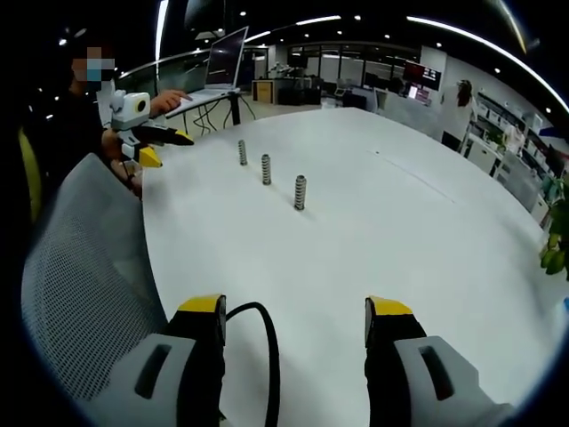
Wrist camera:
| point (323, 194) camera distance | 334 mm |
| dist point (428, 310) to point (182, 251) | 344 mm |
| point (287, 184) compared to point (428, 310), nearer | point (428, 310) |
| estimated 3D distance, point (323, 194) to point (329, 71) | 6417 mm |
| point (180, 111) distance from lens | 433 mm |
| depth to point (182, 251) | 237 mm |
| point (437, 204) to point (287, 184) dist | 336 mm |
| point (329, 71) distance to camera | 4627 mm |
